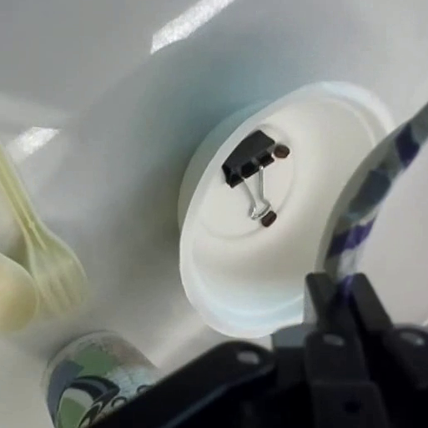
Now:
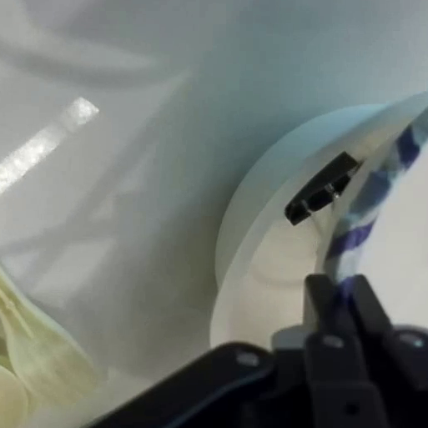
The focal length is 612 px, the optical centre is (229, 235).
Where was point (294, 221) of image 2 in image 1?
[232, 185]
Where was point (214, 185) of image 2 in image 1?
[177, 151]
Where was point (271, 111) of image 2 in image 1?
[217, 100]
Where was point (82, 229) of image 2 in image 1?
[85, 174]
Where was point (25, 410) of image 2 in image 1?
[36, 310]
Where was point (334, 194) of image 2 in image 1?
[259, 166]
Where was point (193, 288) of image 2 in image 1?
[157, 231]
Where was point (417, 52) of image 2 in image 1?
[315, 68]
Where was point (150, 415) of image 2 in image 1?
on the gripper
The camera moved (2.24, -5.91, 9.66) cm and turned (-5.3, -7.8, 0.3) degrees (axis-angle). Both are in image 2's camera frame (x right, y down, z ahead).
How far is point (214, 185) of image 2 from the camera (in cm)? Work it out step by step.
Same point in image 1: (177, 151)
Lens distortion: small
Without the rotation = (177, 151) rotated by (5.3, 7.8, -0.3) degrees = (260, 93)
Disparity in y = 93 − 185 = -92 px
Pixels from centre = 93 − 235 = -142 px
Depth = (focal length × move down − pixels from centre × move ahead) ÷ disparity = (612 × (-5.91) − (-142) × 9.66) ÷ (-92) = (-3616.92 − (-1371.72)) ÷ (-92) = -2245.2 ÷ (-92) = 24.4 cm
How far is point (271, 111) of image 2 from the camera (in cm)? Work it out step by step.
Same point in image 1: (217, 100)
Lens distortion: small
Without the rotation = (217, 100) rotated by (5.3, 7.8, -0.3) degrees = (301, 38)
Disparity in y = 38 − 111 = -73 px
Pixels from centre = 38 − 235 = -197 px
Depth = (focal length × move down − pixels from centre × move ahead) ÷ disparity = (612 × (-5.91) − (-197) × 9.66) ÷ (-73) = (-3616.92 − (-1903.02)) ÷ (-73) = -1713.9 ÷ (-73) = 23.5 cm
